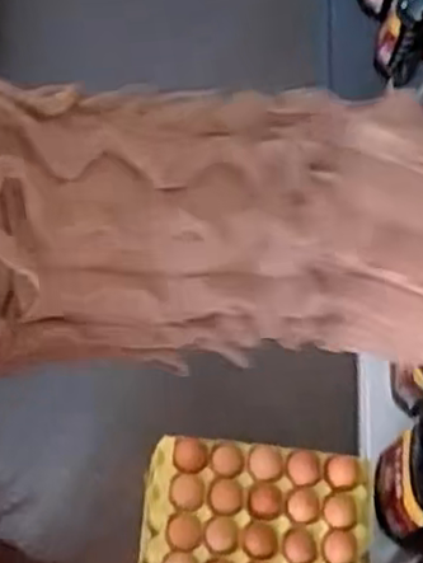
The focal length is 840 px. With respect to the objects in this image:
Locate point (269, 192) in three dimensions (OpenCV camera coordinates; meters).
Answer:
(0.020, -0.032, 0.298)

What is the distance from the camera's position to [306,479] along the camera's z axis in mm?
1145

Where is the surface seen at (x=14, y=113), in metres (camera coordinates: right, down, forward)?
(-0.054, -0.046, 0.225)

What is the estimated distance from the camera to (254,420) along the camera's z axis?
159.0 centimetres

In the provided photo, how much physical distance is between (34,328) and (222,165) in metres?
0.090

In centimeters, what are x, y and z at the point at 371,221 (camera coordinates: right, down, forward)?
(5.6, -2.1, 29.8)

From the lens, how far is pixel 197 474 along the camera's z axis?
1.143 metres

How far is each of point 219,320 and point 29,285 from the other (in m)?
0.093

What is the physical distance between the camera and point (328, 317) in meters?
0.324

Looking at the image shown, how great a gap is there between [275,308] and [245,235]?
0.171 feet

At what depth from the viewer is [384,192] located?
0.970ft

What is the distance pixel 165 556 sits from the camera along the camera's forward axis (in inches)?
43.35

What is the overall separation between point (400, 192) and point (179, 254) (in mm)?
83

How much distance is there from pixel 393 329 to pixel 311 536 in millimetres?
873

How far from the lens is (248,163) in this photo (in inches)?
11.47

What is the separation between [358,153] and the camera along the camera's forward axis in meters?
0.303

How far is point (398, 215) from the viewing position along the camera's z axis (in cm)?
29.3

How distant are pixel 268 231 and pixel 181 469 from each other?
916 mm
